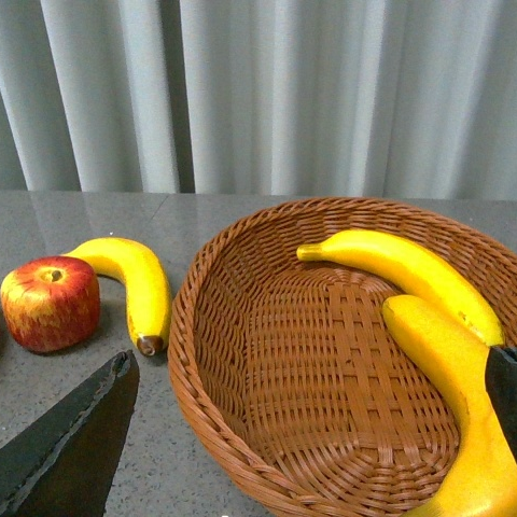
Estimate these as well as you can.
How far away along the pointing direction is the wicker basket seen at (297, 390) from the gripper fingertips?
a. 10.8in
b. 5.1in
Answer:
b. 5.1in
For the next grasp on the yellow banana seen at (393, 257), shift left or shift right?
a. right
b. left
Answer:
a. right
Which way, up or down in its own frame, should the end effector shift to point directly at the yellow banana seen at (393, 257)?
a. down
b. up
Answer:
a. down
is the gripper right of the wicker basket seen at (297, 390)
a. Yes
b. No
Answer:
b. No
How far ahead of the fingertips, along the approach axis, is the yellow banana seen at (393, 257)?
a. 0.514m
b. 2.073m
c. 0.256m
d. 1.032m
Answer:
c. 0.256m
